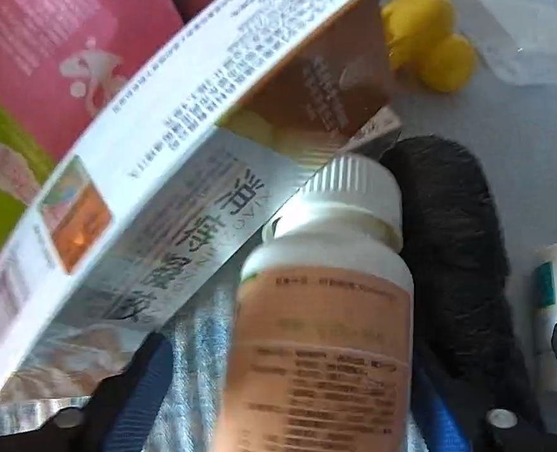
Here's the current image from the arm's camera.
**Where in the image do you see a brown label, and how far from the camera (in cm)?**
(315, 381), 8 centimetres

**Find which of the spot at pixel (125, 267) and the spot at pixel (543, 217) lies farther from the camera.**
The spot at pixel (543, 217).

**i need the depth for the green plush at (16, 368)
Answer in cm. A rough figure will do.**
Can't see any green plush.

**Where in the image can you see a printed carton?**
(170, 167)

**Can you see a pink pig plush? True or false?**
False.

